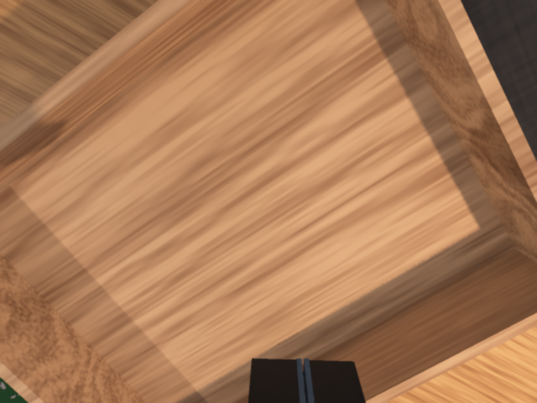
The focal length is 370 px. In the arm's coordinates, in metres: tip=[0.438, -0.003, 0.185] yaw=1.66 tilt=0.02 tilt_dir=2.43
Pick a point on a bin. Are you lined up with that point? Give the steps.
Bin: pixel (264, 204)
Where the gripper would land: (282, 214)
Gap right in the image ≈ -0.013 m
Gap up in the image ≈ 0.006 m
Image right, in the arm's axes = (cos(yaw), sin(yaw)) = (cos(1.66), sin(1.66)) = (-0.089, 0.996)
Image up, in the arm's axes = (-sin(yaw), cos(yaw)) = (-0.996, -0.089)
Move = gap right × image right + gap up × image up = -0.013 × (-0.089, 0.996) + 0.006 × (-0.996, -0.089) = (-0.005, -0.013) m
New position = tip + move = (0.438, -0.003) + (-0.005, -0.013) = (0.433, -0.016) m
Distance to move = √((-0.005)² + (-0.013)²) = 0.014 m
Lined up (within 0.02 m)? 0.014 < 0.02, so yes
